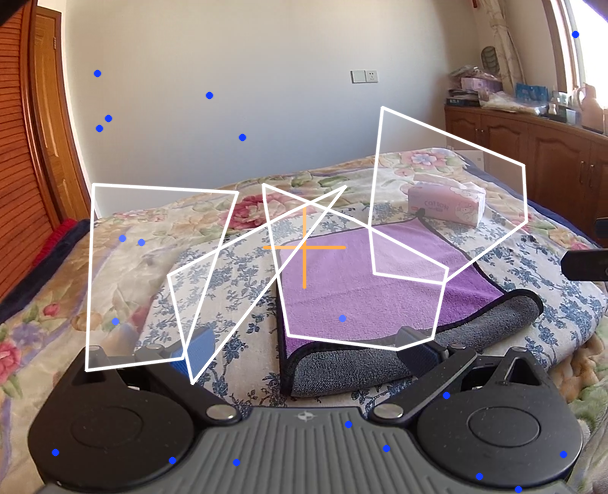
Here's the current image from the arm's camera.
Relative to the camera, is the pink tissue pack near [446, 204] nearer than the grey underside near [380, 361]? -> no
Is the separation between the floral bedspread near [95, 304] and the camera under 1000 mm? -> yes
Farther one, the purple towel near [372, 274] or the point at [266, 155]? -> the point at [266, 155]
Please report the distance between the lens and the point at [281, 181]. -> 940 mm
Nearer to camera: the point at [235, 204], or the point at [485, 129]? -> the point at [235, 204]
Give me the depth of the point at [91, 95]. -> 1181 mm
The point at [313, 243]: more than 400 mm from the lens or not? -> yes
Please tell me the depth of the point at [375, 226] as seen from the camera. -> 531 mm
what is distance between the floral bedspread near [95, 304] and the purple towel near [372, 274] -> 525 mm
